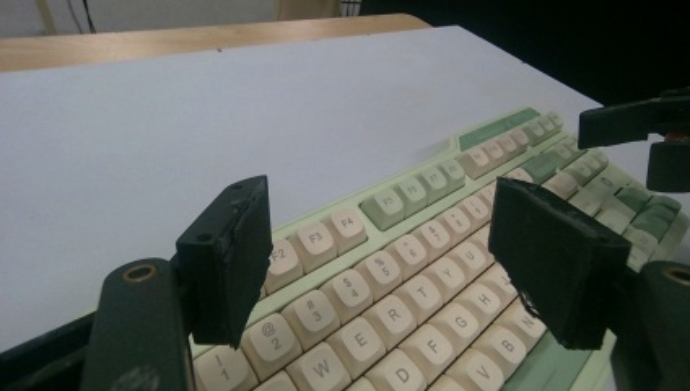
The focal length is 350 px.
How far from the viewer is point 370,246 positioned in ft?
0.560

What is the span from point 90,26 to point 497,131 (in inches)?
57.40

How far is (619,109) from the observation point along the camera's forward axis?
0.214m

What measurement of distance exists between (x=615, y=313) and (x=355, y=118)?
10.19 inches

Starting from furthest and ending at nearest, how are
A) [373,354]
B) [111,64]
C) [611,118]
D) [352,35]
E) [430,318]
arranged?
[352,35], [111,64], [611,118], [430,318], [373,354]

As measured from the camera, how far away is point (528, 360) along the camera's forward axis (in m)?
0.149

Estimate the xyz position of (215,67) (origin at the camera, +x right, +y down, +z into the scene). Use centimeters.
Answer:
(-11.7, -11.6, 31.8)

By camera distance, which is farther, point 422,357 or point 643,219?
point 643,219

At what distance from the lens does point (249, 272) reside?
0.273 feet

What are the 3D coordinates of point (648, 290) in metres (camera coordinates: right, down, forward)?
(0.051, 0.016, 0.059)

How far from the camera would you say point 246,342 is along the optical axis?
0.405 feet

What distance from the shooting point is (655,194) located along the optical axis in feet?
0.887

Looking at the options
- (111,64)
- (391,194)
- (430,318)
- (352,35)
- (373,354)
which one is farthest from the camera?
(352,35)

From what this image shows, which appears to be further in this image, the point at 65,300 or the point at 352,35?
the point at 352,35

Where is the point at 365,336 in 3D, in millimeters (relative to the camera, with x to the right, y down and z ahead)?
(8, 54, 137)

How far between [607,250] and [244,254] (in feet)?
0.241

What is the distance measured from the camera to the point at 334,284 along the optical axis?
0.477ft

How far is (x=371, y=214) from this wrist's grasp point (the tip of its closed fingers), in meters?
0.072

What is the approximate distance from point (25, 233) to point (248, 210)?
0.523 feet

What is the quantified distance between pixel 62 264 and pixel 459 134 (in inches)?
9.88

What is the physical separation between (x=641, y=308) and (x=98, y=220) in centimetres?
21.8

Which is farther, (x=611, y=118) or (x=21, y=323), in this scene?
(x=611, y=118)

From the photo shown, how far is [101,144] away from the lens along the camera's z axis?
0.729ft

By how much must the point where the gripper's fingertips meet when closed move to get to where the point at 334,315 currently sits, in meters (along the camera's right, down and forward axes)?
(-0.014, 0.045, 0.026)

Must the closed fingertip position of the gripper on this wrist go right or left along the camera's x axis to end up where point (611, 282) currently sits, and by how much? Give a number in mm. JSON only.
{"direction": "right", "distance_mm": 42}

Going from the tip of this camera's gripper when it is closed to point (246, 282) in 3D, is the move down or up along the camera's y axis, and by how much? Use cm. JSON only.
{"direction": "down", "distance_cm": 1.8}

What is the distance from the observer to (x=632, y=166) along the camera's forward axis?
33.9 centimetres
